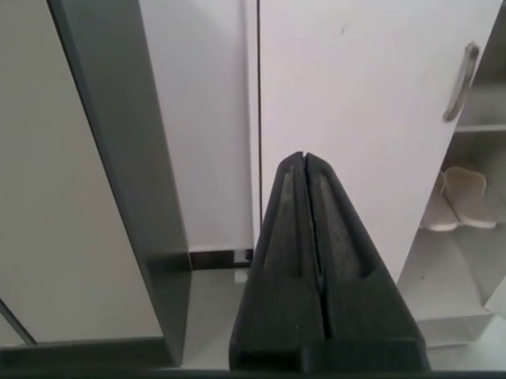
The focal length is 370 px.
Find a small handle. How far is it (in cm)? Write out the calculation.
Location: (467, 73)
Endpoints: (450, 121), (475, 44)
Size in pixels = √((475 - 450)² + (121 - 44)²) = 81 px
Actual size ≈ 7.8 cm
Distance from the camera = focal length × actual size / size in pixels = 370 × 7.8 / 81 = 35.6 cm
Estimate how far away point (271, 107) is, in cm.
36.2
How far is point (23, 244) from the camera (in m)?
0.46
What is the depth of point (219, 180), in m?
0.73
